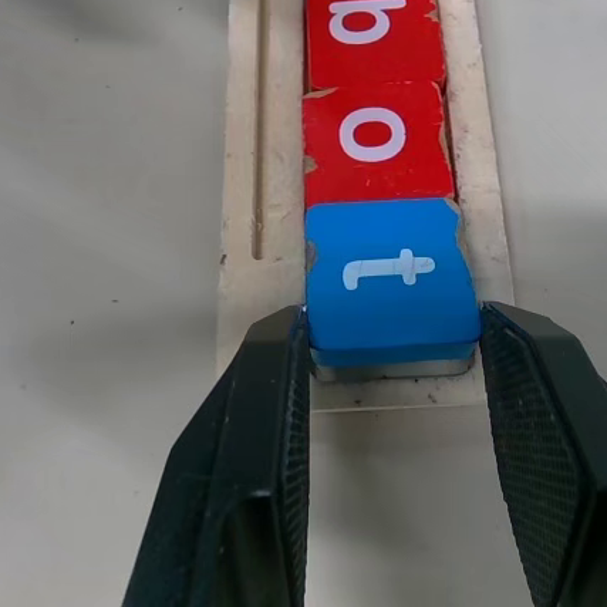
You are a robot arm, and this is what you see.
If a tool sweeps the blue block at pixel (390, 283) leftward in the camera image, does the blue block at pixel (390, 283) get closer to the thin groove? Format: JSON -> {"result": "yes"}
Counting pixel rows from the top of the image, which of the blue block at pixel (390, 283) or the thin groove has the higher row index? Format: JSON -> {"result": "the blue block"}
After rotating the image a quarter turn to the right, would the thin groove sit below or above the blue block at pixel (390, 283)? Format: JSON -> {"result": "above"}
